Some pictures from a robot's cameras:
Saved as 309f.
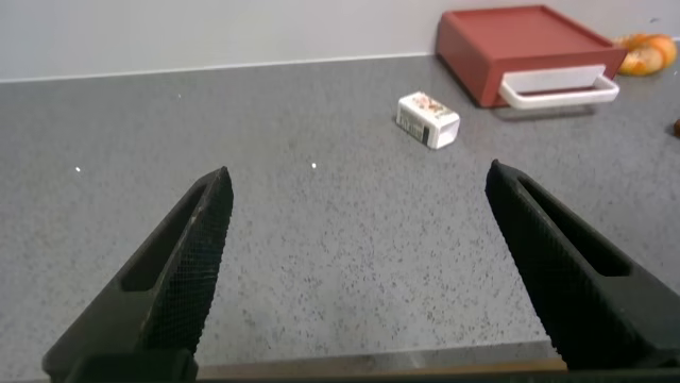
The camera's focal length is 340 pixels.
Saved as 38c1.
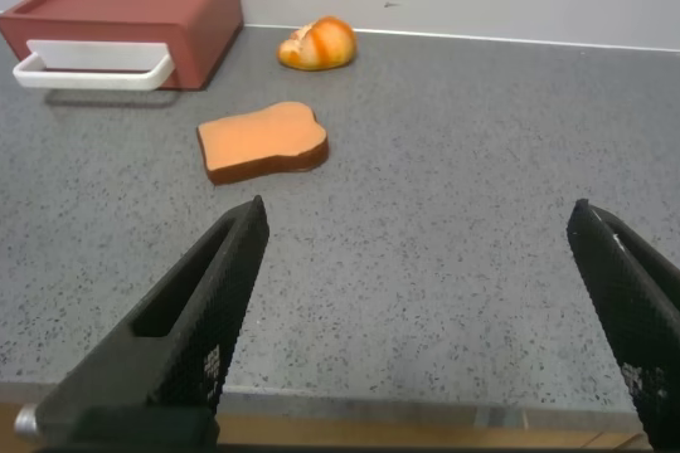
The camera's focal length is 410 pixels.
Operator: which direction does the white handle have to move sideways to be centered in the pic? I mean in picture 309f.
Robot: left
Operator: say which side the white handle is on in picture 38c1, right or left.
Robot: left
